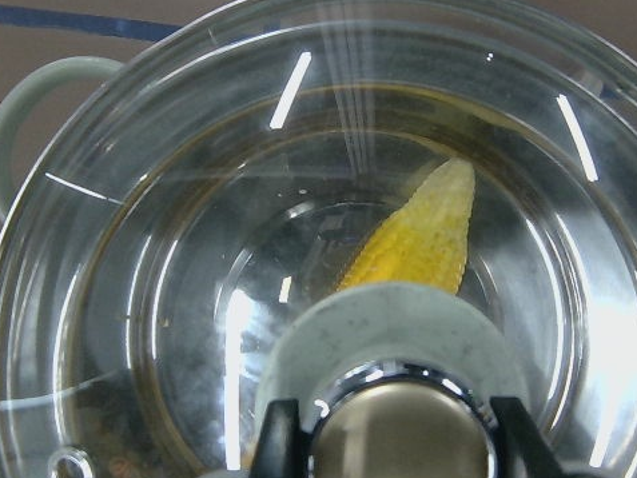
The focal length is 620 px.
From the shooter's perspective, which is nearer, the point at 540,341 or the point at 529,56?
the point at 529,56

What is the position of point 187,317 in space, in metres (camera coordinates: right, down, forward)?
(-0.052, 0.031, 0.251)

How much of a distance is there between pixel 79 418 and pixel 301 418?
3.84 inches

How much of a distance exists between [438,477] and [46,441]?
5.23 inches

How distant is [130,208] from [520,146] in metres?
0.140

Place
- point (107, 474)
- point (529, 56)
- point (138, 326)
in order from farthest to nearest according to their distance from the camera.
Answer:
point (138, 326)
point (107, 474)
point (529, 56)

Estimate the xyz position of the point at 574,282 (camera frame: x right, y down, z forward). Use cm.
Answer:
(10.0, 1.7, 23.7)

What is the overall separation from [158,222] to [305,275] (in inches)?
2.50

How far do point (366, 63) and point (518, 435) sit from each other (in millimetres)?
129

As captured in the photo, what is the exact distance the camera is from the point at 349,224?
0.255 m

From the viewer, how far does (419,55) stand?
20.3 centimetres

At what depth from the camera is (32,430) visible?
20.2 cm

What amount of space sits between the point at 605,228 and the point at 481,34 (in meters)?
0.083

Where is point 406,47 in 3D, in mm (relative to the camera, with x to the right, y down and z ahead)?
(29, -64, 201)

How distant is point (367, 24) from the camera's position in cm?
19.7

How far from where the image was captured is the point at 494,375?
0.511 feet

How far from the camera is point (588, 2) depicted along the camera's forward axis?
0.315 m

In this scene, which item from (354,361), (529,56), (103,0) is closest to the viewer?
(354,361)

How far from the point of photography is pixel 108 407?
0.734 ft

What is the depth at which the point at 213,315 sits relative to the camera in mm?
256

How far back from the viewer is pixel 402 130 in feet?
0.754

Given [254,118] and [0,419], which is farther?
[254,118]

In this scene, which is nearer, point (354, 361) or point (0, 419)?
point (354, 361)
